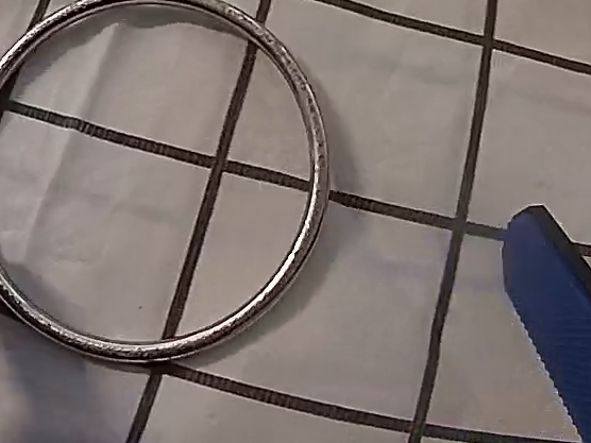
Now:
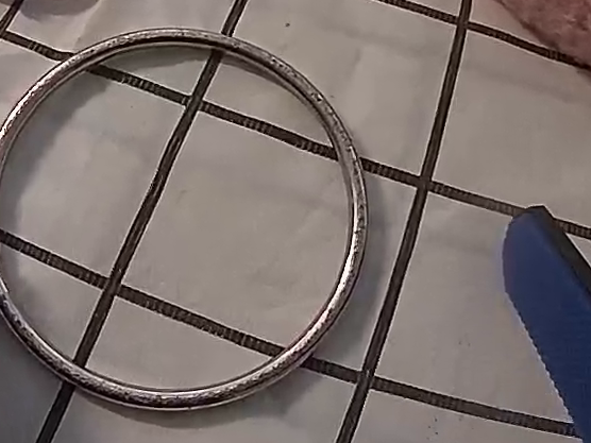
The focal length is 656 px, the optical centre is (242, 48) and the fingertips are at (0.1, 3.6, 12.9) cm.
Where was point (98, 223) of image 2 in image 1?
[196, 110]
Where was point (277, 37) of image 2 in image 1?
out of view
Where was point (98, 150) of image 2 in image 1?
[186, 44]
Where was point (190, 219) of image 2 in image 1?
[284, 91]
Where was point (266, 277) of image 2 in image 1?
[362, 137]
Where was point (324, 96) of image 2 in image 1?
out of view
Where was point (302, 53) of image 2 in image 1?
out of view
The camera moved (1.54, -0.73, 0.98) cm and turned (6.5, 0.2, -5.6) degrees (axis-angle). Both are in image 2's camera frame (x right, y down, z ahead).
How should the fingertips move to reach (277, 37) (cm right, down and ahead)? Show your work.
Same point in image 1: out of view, so can't triangulate
Depth by eye: about 13.6 cm
Right of the camera = (x - centre x) * depth / focal length = (277 - 242) * 13.6 / 656 = 0.7 cm
Down from the camera = (y - centre y) * depth / focal length = (37 - 48) * 13.6 / 656 = -0.2 cm
Offset = (right, down, depth) - fingertips = (0.7, -0.2, 13.6) - (0.1, 3.6, 12.9) = (0.6, -3.8, 0.7) cm
Would the fingertips close on that exact spot? no
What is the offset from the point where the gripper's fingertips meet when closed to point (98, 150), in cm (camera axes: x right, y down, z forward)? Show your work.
Same point in image 1: (186, 44)
Lens distortion: small
Corrected for the turn = (186, 44) rotated by (-6.5, -0.2, 5.6) degrees = (180, 113)
Parallax in x = 180 - 98 = 82 px
Pixels from centre = 180 - 242 = -62 px
Depth = (focal length * move right - pixels from centre * move ahead) / parallax = (656 * 1.54 - (-62) * 0.98) / 82 = (1010.24 - (-60.76)) / 82 = 1071 / 82 = 13.1 cm
Right of the camera = (x - centre x) * depth / focal length = (98 - 242) * 13.1 / 656 = -2.9 cm
Down from the camera = (y - centre y) * depth / focal length = (150 - 48) * 13.1 / 656 = 2.0 cm
Offset = (right, down, depth) - fingertips = (-2.9, 2.0, 13.1) - (0.1, 3.6, 12.9) = (-3.0, -1.6, 0.2) cm
Would the fingertips close on that exact spot? maybe
